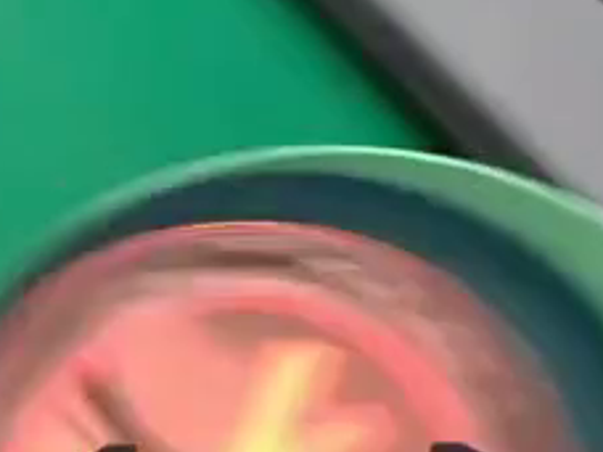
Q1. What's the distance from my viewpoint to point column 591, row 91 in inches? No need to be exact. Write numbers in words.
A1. fifteen inches

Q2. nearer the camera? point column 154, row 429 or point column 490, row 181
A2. point column 154, row 429

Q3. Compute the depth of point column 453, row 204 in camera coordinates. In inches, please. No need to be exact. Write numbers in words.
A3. ten inches

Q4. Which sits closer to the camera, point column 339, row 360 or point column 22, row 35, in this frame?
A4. point column 339, row 360

